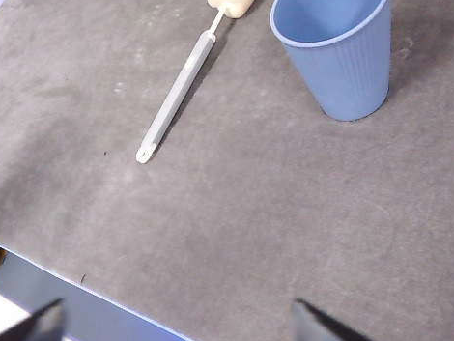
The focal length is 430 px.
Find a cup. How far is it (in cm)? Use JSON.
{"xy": [354, 42], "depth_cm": 28.8}
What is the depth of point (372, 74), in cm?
32.6
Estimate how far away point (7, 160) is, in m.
0.62
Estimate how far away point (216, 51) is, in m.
0.50
